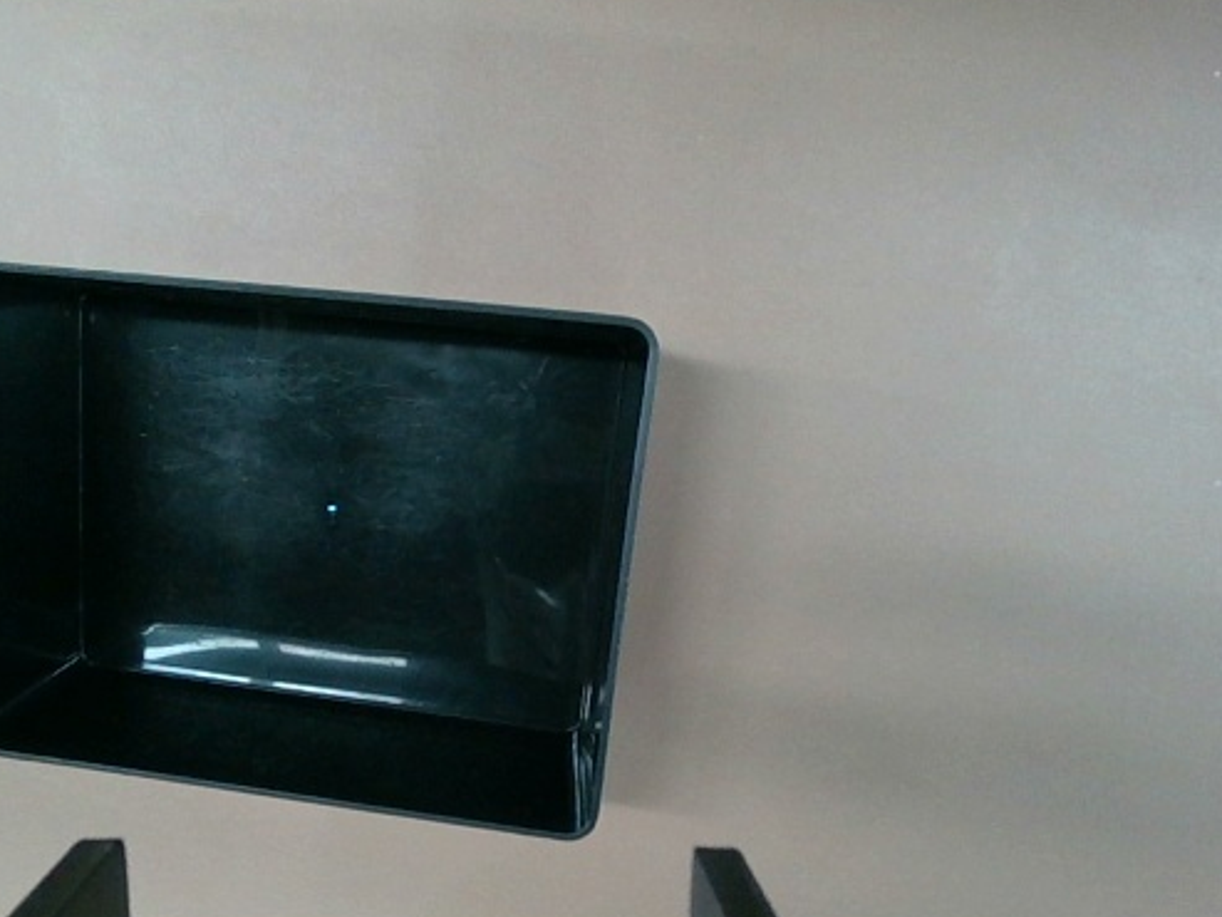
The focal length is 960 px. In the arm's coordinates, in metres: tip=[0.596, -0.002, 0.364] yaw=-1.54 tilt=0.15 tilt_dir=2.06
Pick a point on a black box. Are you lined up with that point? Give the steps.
Black box: at (306, 301)
Spot straight below the gripper: (543, 512)
Offset right in the picture ≈ -0.113 m
Offset up in the picture ≈ 0.111 m
Picture right, in the arm's axes = (cos(yaw), sin(yaw)) = (cos(-1.54), sin(-1.54)) = (0.031, -1.000)
Picture up, in the arm's axes = (-sin(yaw), cos(yaw)) = (1.000, 0.031)
Move = offset right × picture right + offset up × picture up = -0.113 × (0.031, -1.000) + 0.111 × (1.000, 0.031) = (0.107, 0.116) m
New position = tip + move = (0.596, -0.002) + (0.107, 0.116) = (0.703, 0.114) m
Length of the move = √(0.107² + 0.116²) = 0.158 m
Lined up (within 0.02 m)? 0.158 ≥ 0.02, so no
